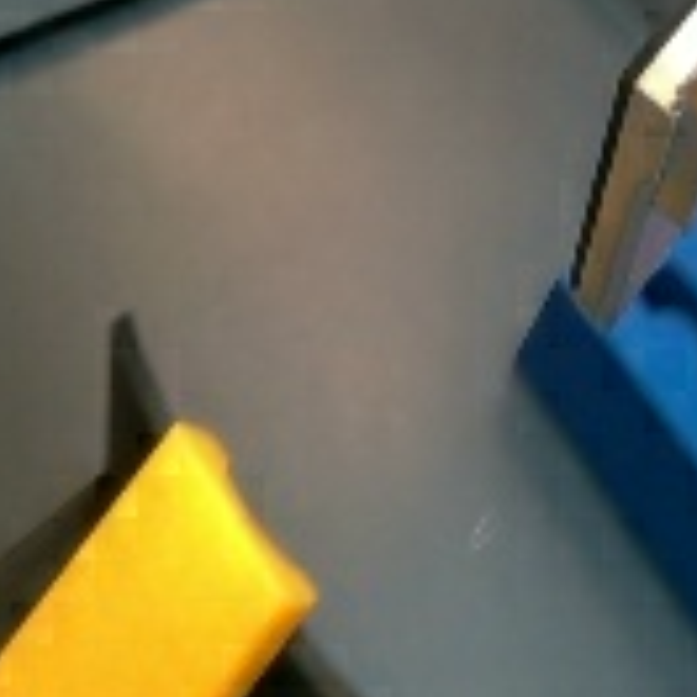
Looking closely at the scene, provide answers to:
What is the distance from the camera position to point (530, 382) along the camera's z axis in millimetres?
374

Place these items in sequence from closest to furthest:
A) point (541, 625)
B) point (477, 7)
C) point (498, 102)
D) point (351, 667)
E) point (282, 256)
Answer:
point (351, 667), point (541, 625), point (282, 256), point (498, 102), point (477, 7)

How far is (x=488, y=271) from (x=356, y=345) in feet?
0.262

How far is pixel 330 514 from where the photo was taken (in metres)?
0.323

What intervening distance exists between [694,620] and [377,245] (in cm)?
18.1

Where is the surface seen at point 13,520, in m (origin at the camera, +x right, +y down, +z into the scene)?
(-0.115, 0.043, 0.292)

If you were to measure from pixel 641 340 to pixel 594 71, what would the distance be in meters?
0.211

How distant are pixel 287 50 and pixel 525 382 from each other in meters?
0.183

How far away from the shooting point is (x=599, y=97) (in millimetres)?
487

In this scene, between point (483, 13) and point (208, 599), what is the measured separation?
366mm

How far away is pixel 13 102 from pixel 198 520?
22.4 cm

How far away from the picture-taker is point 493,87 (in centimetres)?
46.5

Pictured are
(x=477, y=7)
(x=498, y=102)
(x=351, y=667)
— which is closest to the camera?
(x=351, y=667)

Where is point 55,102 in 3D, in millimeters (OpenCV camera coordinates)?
(-135, -85, 377)

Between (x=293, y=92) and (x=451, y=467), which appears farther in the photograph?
(x=293, y=92)

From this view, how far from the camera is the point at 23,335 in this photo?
0.323 metres

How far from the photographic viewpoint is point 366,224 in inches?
15.49

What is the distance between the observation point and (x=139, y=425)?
0.257 m

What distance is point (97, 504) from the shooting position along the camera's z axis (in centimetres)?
29.4

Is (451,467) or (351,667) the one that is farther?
(451,467)

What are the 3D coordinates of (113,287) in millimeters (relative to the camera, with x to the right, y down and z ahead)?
(-96, -19, 342)

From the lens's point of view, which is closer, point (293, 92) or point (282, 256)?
point (282, 256)

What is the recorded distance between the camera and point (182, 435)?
0.222 metres
